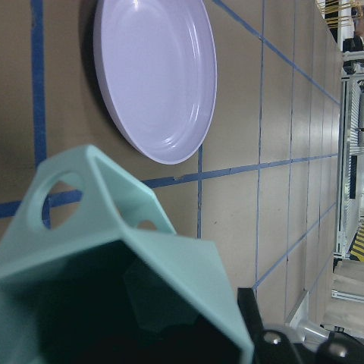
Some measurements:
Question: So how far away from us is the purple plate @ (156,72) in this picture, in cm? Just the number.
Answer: 36.3

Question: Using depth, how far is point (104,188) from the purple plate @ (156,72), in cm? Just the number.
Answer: 26.2

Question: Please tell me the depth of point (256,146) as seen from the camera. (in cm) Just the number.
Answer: 66.2

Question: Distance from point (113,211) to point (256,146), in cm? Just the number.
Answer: 57.7

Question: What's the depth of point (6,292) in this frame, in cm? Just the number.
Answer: 12.0

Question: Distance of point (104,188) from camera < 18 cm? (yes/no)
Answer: yes

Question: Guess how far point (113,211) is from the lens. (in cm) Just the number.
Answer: 11.4

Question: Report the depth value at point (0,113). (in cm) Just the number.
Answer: 23.3

